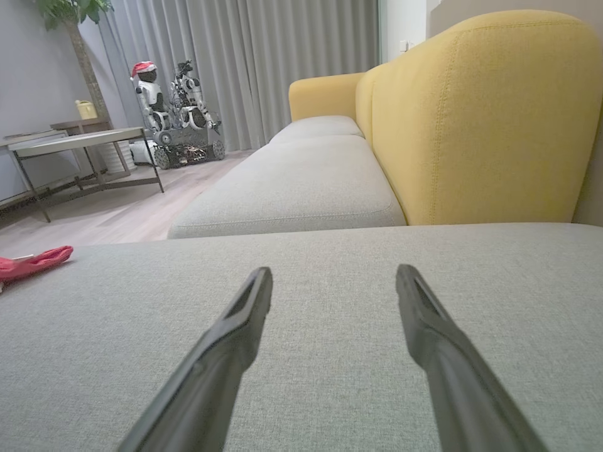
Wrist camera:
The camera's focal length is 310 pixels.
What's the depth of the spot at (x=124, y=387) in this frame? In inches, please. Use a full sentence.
The distance between the lens and the spot at (x=124, y=387) is 9.9in.
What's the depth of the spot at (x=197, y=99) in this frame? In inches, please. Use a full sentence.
The distance between the lens and the spot at (x=197, y=99) is 134.9in.
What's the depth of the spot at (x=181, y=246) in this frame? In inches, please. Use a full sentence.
The distance between the lens and the spot at (x=181, y=246) is 20.2in.
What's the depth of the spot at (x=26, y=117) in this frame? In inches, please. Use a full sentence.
The distance between the lens and the spot at (x=26, y=117) is 108.9in.
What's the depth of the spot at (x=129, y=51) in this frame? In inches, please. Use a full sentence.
The distance between the lens and the spot at (x=129, y=51) is 147.8in.
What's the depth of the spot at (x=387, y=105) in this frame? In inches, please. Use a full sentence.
The distance between the lens and the spot at (x=387, y=105) is 40.9in.
